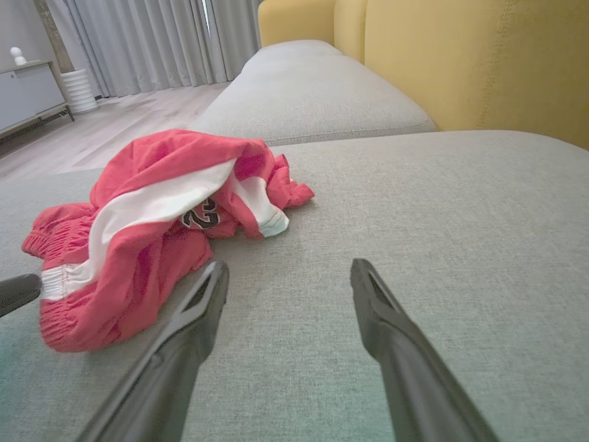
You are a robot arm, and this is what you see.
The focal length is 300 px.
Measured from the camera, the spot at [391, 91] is 78 centimetres away.
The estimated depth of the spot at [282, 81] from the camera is 93 centimetres.
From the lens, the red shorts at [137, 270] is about 17 centimetres away.
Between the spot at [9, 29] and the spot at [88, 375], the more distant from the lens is the spot at [9, 29].
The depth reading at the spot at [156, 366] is 6 centimetres.
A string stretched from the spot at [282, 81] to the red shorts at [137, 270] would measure 88 centimetres.
